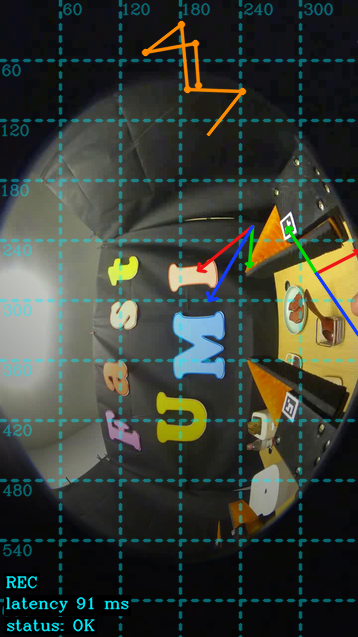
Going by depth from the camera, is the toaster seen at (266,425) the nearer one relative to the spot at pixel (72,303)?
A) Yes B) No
A
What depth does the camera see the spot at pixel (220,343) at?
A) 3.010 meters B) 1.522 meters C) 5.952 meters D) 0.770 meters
D
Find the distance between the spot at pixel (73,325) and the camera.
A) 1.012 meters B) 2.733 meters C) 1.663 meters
C
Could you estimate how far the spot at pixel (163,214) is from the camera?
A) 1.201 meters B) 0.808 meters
B
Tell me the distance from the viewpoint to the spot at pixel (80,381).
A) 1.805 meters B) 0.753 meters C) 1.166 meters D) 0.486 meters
A
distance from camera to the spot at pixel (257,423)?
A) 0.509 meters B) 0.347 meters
A
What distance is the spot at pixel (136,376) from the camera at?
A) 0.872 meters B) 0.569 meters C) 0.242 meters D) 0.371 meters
A
